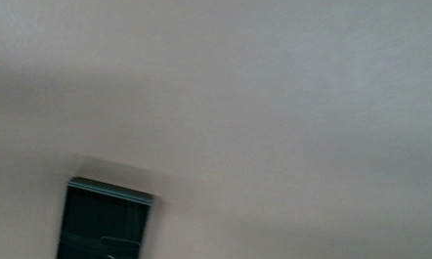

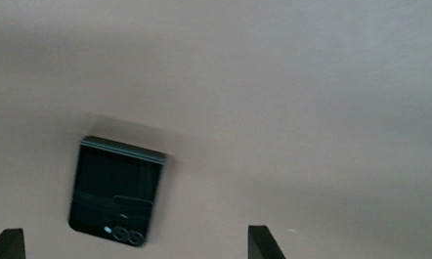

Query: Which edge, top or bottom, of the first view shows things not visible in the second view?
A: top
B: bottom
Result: A
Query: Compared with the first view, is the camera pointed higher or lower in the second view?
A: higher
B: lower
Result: B
